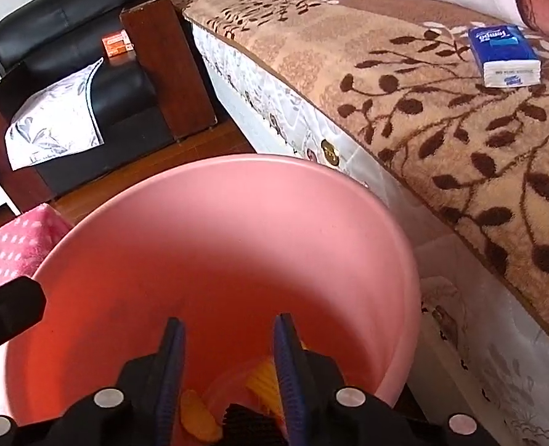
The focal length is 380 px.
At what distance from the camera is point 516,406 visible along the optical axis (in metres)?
0.232

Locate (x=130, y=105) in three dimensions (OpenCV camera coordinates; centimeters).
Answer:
(-48.9, -41.2, 120.7)

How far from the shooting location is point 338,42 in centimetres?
42.6

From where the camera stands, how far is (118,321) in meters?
0.256

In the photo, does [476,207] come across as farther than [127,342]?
No

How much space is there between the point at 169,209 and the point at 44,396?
151 mm

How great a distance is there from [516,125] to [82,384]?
0.348 m

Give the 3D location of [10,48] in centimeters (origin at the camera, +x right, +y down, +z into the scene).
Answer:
(-120.9, -84.0, 132.8)

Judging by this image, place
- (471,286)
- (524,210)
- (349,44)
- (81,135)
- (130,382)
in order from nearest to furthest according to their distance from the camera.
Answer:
1. (130,382)
2. (524,210)
3. (471,286)
4. (349,44)
5. (81,135)

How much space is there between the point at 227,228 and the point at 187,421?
0.195 meters

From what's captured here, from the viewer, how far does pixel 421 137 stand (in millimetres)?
274

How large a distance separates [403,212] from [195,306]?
189mm

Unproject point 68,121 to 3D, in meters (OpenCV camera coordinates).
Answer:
(-0.699, -0.358, 1.137)

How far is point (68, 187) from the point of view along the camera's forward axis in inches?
51.78

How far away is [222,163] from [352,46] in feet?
0.857

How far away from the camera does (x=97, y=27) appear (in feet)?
4.524

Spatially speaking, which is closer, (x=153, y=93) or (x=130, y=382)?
(x=130, y=382)

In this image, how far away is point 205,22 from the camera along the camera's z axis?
847mm

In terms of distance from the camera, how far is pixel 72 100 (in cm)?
113.6

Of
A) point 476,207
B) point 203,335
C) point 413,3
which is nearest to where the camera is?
point 476,207

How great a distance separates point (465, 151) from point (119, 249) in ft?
0.834

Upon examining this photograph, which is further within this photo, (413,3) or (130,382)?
(413,3)

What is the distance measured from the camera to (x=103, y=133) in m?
1.225
